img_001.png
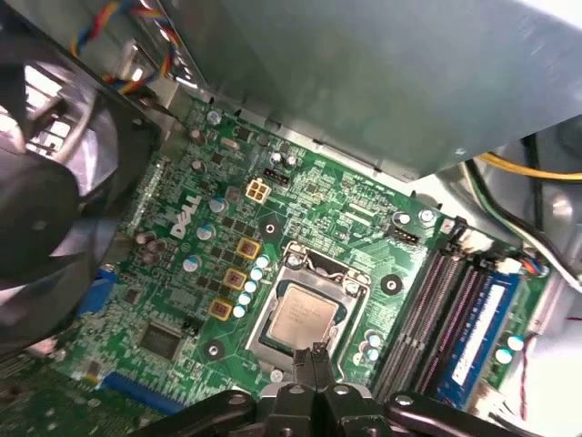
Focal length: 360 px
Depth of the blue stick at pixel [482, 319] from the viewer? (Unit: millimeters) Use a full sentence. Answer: Relative to the camera, the blue stick at pixel [482, 319] sits at a depth of 184 mm.
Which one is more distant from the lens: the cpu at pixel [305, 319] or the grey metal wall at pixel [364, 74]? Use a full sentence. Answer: Comparing the grey metal wall at pixel [364, 74] and the cpu at pixel [305, 319], the more distant object is the cpu.
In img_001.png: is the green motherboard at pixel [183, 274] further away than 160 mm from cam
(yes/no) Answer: Yes
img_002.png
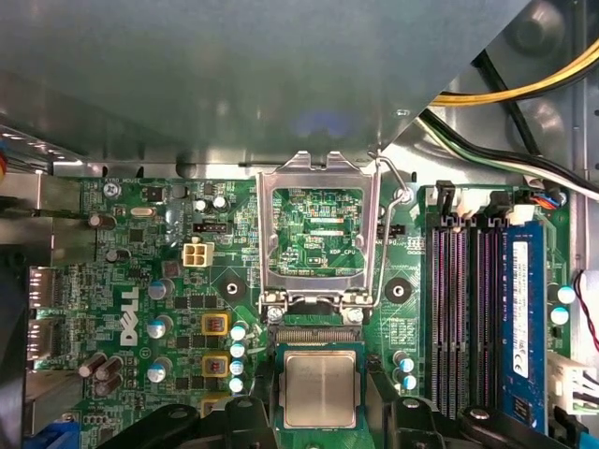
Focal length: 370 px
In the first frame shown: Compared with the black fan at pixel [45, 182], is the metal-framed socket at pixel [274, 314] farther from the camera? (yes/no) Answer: Yes
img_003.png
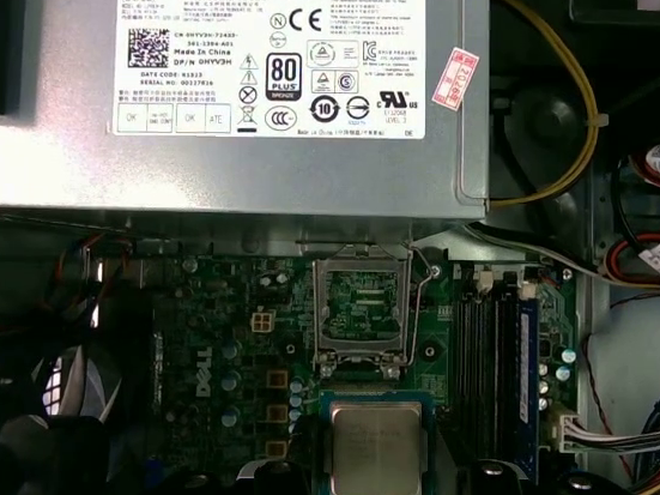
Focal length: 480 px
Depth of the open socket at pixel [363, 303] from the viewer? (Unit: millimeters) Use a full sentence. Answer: The depth of the open socket at pixel [363, 303] is 257 mm.
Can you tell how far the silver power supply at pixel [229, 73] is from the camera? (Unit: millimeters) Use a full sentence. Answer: The camera is separated from the silver power supply at pixel [229, 73] by 119 mm.
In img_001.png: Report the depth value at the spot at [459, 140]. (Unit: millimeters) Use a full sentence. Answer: Judging by eye, the spot at [459, 140] is 130 mm from the camera.
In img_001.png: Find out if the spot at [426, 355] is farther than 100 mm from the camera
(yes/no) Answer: Yes
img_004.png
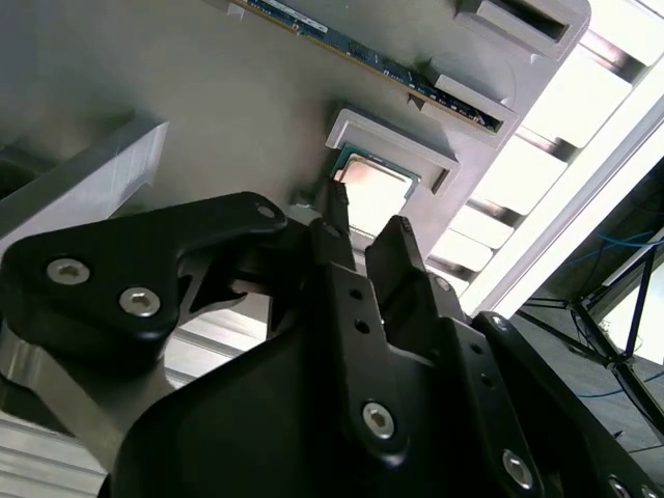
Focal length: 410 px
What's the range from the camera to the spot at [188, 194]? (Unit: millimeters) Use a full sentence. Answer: Judging by eye, the spot at [188, 194] is 201 mm from the camera.
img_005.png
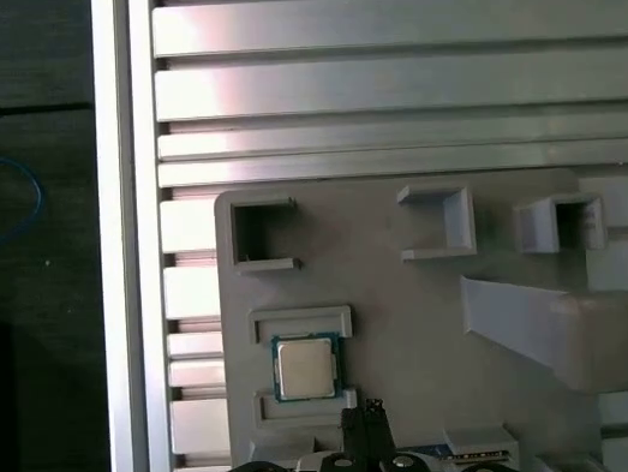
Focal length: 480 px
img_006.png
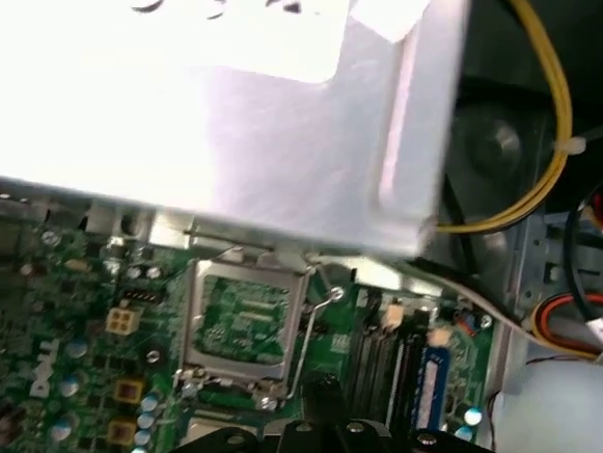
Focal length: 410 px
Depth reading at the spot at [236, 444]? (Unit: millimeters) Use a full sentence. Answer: The estimated depth of the spot at [236, 444] from the camera is 96 mm.
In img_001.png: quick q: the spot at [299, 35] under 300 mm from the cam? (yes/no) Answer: Yes
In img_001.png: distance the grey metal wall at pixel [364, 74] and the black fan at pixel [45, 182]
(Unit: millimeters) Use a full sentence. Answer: The estimated distance from the black fan at pixel [45, 182] to the grey metal wall at pixel [364, 74] is 102 mm.
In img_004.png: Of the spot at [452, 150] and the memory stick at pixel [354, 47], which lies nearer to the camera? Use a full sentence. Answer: Looking at the spot at [452, 150] and the memory stick at pixel [354, 47], what sits nearer the lens is the memory stick at pixel [354, 47].
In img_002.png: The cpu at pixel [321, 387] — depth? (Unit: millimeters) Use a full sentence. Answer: Looking through the camera, the cpu at pixel [321, 387] is about 153 mm away.
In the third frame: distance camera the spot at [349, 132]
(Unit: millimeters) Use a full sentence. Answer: From where the picture was taken, the spot at [349, 132] is about 117 mm away.
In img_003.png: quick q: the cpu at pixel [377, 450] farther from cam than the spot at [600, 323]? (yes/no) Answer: No
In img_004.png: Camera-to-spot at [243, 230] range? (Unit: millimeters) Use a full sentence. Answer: The depth of the spot at [243, 230] is 102 mm.
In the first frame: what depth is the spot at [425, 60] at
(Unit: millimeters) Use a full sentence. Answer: The distance from the camera to the spot at [425, 60] is 94 mm.
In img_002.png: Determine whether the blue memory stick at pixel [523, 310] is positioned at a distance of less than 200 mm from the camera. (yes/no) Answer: Yes
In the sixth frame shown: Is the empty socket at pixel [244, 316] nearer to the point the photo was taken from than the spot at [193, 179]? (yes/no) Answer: No
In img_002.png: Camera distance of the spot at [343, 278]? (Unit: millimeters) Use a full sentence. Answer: From the lens, the spot at [343, 278] is about 163 mm away.
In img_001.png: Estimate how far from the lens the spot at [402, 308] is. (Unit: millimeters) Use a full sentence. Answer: Looking through the camera, the spot at [402, 308] is about 203 mm away.
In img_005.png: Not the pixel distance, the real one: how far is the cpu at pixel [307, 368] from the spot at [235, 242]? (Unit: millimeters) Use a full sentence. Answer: The distance of the cpu at pixel [307, 368] from the spot at [235, 242] is about 81 mm.
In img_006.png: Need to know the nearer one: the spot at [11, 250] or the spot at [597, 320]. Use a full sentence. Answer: The nearer to the camera, of the spot at [11, 250] and the spot at [597, 320], is the spot at [597, 320].
